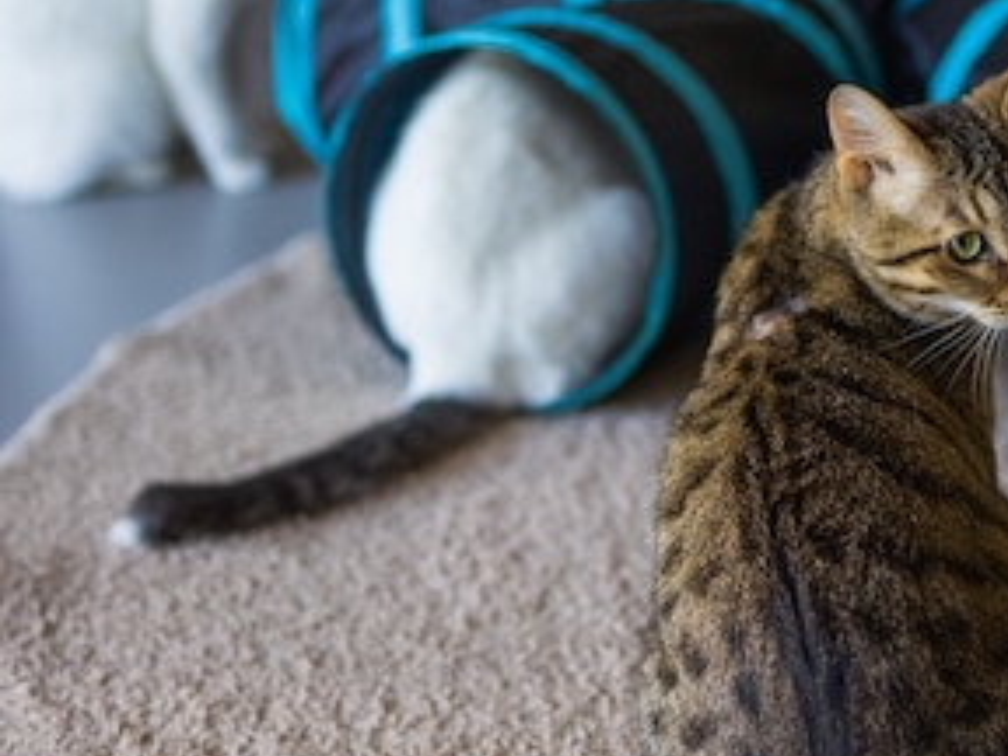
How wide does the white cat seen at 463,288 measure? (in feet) 0.5 feet
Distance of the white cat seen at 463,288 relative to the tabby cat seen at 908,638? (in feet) 1.8 feet
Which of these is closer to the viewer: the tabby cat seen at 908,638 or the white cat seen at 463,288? the tabby cat
